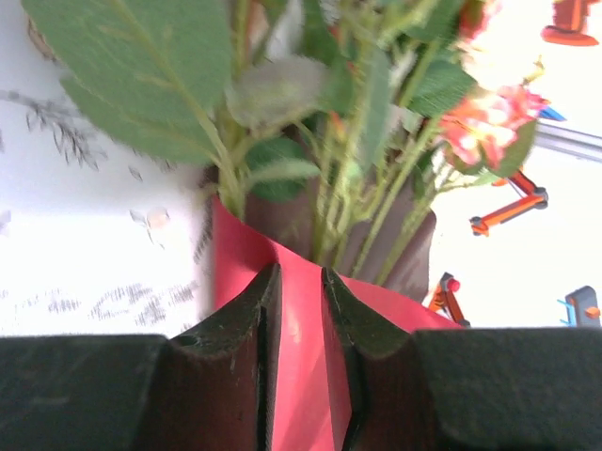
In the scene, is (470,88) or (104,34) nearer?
(104,34)

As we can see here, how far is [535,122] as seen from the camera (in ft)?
0.929

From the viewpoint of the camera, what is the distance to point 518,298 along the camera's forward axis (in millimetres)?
669

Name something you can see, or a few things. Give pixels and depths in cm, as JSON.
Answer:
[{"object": "green stems", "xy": [357, 141], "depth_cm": 14.8}]

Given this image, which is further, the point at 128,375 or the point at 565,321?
the point at 565,321

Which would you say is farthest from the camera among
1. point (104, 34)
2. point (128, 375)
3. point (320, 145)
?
point (320, 145)

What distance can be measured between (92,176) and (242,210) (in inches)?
2.27

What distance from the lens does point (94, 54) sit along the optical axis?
91 mm

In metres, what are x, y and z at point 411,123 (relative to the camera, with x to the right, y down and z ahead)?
(0.071, -0.064, 0.230)

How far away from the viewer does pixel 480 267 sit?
2.316ft

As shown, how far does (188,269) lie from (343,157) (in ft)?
0.270

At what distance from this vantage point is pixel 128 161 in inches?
4.71

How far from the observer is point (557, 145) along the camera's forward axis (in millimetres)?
632

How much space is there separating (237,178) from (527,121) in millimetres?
249

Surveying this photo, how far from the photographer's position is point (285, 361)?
0.183 meters

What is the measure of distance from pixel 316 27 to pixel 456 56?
0.380 ft

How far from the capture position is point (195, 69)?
0.105 m

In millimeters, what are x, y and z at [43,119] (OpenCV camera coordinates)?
(-67, -28, 97)
